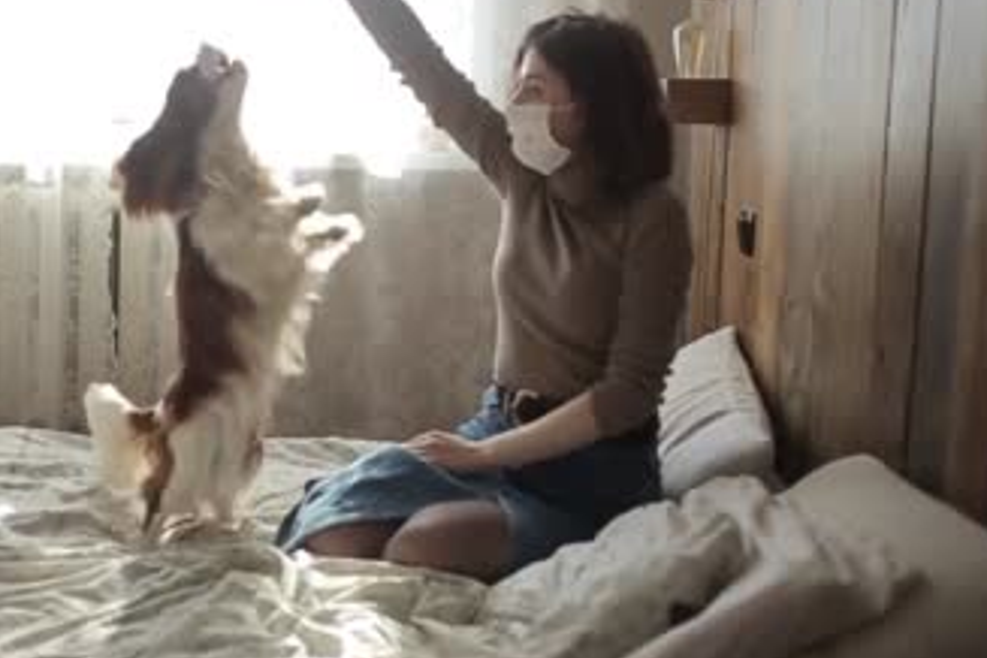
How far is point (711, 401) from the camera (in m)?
1.756
